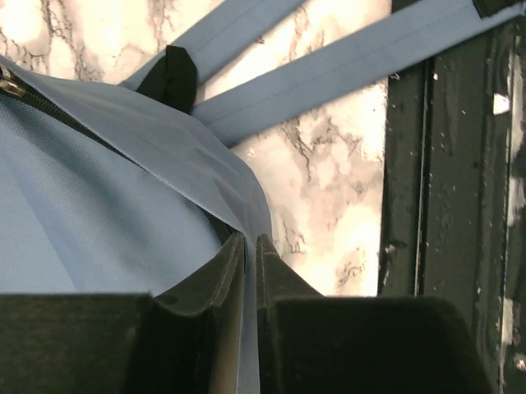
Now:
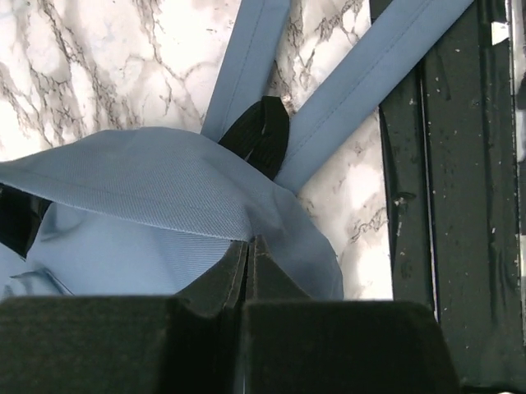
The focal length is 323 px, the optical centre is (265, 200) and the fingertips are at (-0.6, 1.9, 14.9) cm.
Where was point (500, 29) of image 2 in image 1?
[501, 101]
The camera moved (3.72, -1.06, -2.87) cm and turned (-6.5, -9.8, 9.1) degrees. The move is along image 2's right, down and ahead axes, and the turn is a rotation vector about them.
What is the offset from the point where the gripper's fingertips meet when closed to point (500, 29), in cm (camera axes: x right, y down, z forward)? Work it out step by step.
Match in image 1: (501, 101)
Lens distortion: small
With the camera's turn undone = (501, 101) rotated by (6.5, 9.8, -9.1) degrees = (588, -11)
Disparity in x = 588 - 500 = 88 px
Pixels from centre = 588 - 265 = 323 px
Depth = (focal length * move right - pixels from centre * move ahead) / disparity = (323 * 3.72 - 323 * (-2.87)) / 88 = (1201.56 - (-927.01)) / 88 = 2128.57 / 88 = 24.2 cm
Right of the camera: about 17.8 cm
Down from the camera: about -13.1 cm
Offset = (right, down, depth) - fingertips = (17.8, -13.1, 24.2) - (-0.6, 1.9, 14.9) = (18.4, -15.0, 9.3) cm
Between the fingers? no
